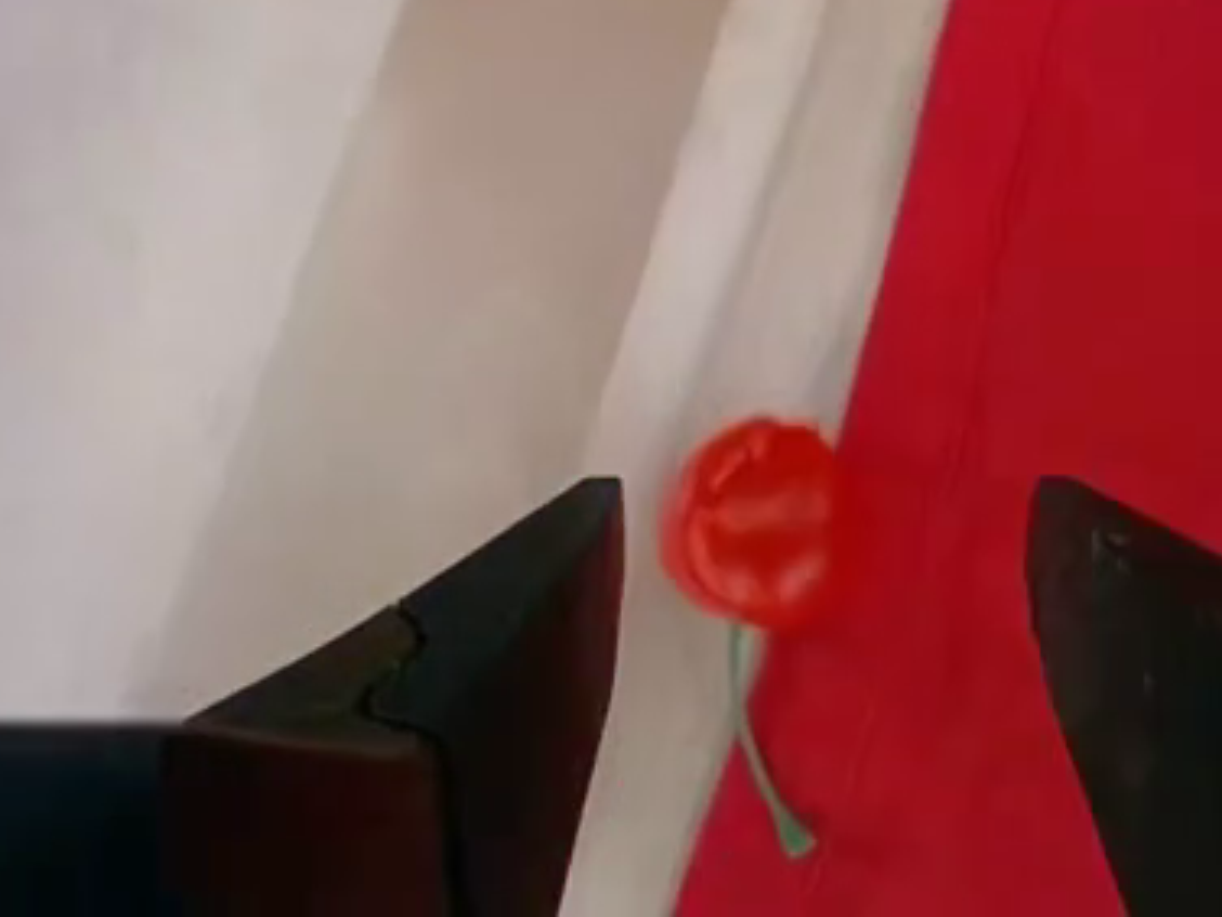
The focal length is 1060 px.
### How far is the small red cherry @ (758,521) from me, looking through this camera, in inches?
Around 4.8 in.

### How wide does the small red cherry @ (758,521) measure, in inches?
It's about 0.9 in across.

